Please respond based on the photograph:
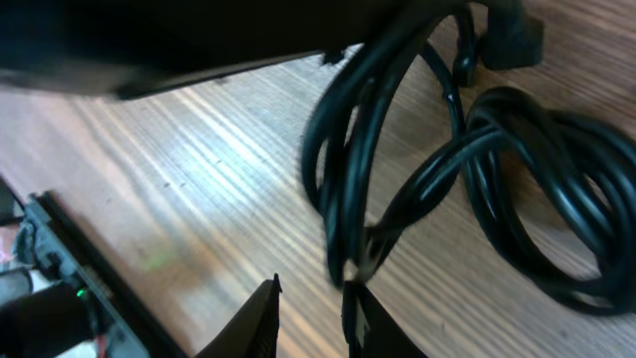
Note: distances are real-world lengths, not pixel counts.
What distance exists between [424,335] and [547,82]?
14.4 cm

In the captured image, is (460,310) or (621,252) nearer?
(621,252)

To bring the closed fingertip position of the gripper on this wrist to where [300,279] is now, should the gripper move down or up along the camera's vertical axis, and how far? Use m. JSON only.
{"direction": "down", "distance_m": 0.034}

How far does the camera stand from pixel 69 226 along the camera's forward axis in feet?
1.141

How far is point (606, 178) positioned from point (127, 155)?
32.6cm

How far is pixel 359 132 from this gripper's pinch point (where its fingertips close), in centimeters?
5.1

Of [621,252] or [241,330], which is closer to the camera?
[241,330]

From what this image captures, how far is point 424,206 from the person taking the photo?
5.25 inches

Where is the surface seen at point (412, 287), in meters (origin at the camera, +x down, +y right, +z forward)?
(0.062, 0.056, 0.182)

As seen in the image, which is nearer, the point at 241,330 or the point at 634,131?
the point at 241,330

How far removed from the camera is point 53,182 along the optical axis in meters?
0.368

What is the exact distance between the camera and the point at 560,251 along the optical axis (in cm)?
14.6

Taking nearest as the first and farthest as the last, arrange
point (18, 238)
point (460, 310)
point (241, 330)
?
point (241, 330), point (460, 310), point (18, 238)

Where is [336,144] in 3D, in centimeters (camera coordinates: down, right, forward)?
(-0.9, 0.5, 8.2)

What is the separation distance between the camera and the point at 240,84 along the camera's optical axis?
0.218 meters

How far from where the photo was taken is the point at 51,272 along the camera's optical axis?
32.7cm

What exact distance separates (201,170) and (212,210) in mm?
32

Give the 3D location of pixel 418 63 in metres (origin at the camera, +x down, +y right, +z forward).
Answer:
(-0.058, 0.053, 0.162)

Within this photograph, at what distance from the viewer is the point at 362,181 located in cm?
7.6

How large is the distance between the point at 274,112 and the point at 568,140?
0.500 ft

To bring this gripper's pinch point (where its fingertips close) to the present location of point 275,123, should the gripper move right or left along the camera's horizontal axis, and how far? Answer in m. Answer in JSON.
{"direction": "left", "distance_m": 0.025}

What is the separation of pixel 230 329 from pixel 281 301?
0.176 meters

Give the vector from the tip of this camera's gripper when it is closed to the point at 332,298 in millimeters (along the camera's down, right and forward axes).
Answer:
(43, 12, 114)

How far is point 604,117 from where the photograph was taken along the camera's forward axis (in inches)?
5.20

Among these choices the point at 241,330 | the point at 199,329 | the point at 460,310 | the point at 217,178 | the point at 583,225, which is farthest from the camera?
the point at 199,329

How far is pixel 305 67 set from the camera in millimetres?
192
